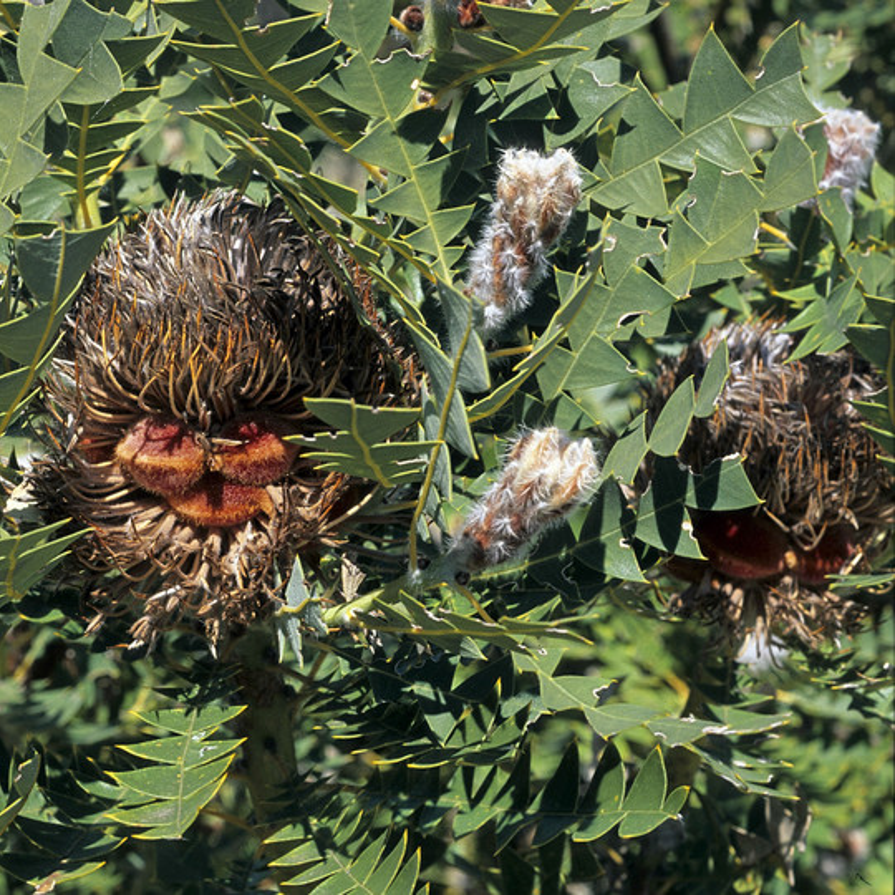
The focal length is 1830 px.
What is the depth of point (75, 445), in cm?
42.2
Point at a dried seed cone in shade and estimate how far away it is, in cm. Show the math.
Position in the image: (204, 413)
Edges: (151, 642), (254, 204)
Size in pixels = sqrt((254 - 151)^2 + (642 - 204)^2) = 450 px
Physical size: about 10.2 cm
Distance = focal length * physical size / size in pixels = 1830 * 10.2 / 450 = 41.5 cm
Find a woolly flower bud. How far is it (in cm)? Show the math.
Position in the image: (521, 231)
Edges: (484, 332), (557, 149)
Size in pixels = sqrt((557 - 484)^2 + (332 - 149)^2) = 197 px
Physical size: about 4.1 cm
Distance = focal length * physical size / size in pixels = 1830 * 4.1 / 197 = 38.1 cm
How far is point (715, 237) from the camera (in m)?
0.390
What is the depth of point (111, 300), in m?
0.421
